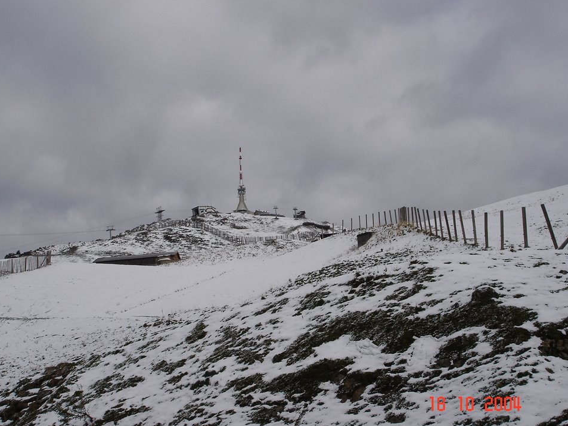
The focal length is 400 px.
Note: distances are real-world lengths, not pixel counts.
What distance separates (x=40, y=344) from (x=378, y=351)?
688 inches

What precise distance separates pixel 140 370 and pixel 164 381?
62.7 inches

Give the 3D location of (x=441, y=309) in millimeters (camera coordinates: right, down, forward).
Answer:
(3415, 2105, 8646)

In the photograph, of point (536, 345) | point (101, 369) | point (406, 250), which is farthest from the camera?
point (406, 250)

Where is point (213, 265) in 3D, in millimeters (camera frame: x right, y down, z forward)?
(-7793, 5790, 43271)

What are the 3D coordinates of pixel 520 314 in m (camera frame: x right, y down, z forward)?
(4.38, 1.90, 7.40)

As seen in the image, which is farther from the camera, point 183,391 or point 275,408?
point 183,391

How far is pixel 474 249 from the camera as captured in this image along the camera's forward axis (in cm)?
1727

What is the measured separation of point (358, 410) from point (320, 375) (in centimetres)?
145

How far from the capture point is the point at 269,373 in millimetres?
8579

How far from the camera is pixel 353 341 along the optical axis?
865 cm

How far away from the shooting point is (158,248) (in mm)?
79048

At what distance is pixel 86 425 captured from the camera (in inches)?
353

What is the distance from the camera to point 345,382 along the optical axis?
23.9 ft

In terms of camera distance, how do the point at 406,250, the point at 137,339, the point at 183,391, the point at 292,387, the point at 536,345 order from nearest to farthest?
the point at 536,345, the point at 292,387, the point at 183,391, the point at 137,339, the point at 406,250

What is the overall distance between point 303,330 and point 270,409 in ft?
9.87

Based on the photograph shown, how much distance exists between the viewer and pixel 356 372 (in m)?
7.40

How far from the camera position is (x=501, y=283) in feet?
29.5

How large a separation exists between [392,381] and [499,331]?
2.14 m

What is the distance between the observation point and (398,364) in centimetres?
728

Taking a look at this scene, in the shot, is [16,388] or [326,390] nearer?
[326,390]

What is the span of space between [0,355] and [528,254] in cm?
2142

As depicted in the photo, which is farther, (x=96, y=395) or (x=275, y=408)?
(x=96, y=395)
